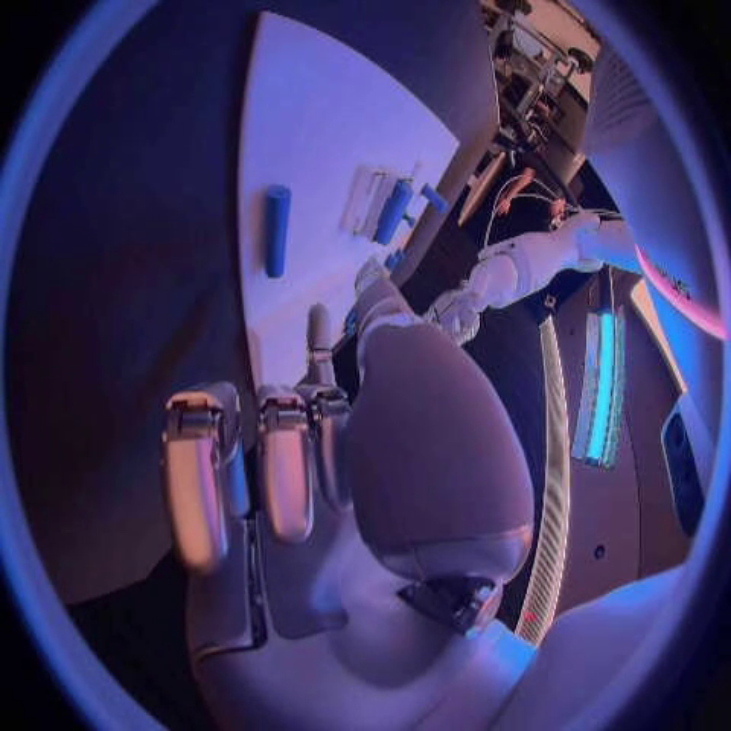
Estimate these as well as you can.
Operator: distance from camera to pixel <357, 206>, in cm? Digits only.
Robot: 17.0
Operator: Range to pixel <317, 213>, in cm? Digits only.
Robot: 14.6
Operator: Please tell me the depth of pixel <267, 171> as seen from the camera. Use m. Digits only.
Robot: 0.089
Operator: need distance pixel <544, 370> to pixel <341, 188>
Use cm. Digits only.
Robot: 300.2
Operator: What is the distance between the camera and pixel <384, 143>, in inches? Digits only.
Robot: 5.6
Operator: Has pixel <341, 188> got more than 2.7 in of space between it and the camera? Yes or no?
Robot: Yes.
